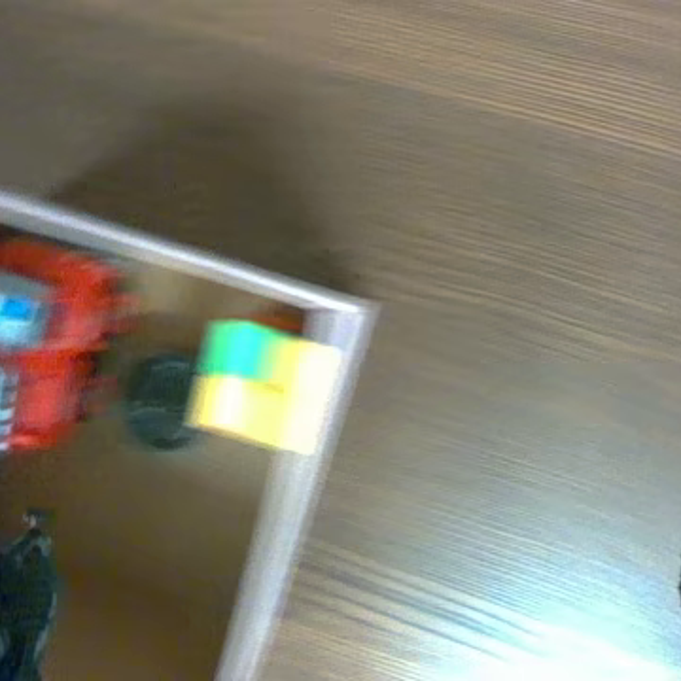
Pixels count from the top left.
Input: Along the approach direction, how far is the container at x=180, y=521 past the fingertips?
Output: about 0.190m
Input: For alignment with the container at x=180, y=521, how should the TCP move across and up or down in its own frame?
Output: left: 0.096m, then down: 0.159m
